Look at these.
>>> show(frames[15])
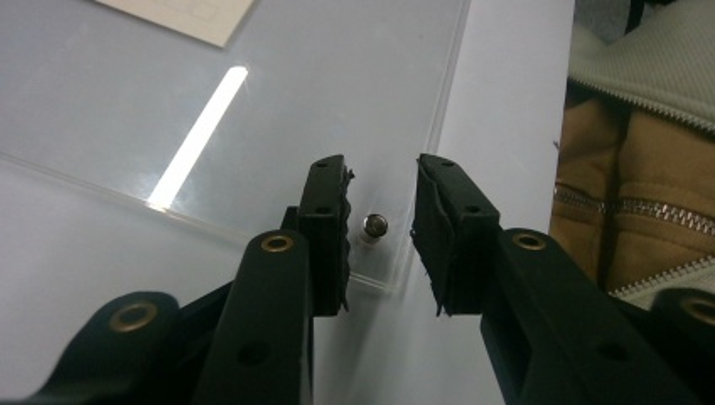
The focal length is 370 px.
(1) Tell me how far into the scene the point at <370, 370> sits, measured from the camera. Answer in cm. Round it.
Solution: 11 cm
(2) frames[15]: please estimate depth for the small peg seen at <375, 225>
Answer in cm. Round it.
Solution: 13 cm
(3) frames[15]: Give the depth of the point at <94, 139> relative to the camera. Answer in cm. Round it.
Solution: 12 cm
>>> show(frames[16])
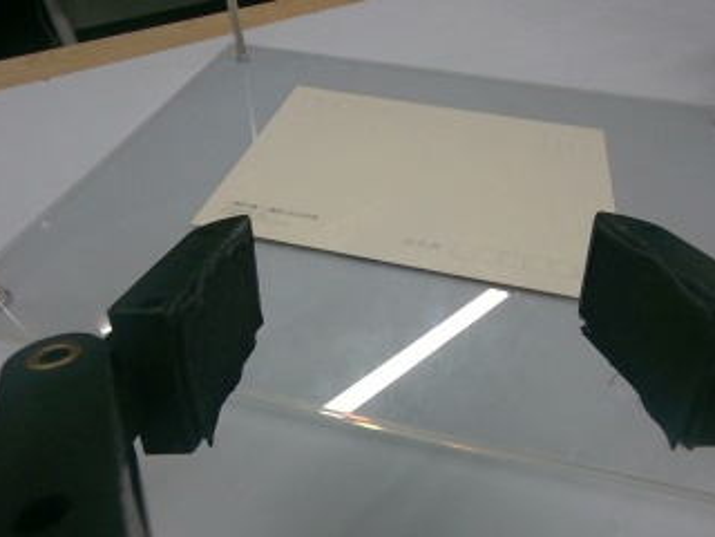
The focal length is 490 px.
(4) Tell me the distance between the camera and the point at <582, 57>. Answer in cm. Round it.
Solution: 34 cm
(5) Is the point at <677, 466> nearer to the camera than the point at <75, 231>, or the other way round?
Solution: the point at <677, 466>
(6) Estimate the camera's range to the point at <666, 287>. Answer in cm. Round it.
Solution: 8 cm
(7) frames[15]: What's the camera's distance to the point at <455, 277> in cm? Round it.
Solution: 8 cm
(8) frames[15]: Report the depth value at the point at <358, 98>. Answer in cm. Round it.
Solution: 15 cm
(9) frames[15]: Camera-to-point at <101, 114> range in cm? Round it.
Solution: 12 cm
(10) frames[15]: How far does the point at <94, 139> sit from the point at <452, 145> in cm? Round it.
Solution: 13 cm
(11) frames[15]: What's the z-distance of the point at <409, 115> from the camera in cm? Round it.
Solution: 15 cm
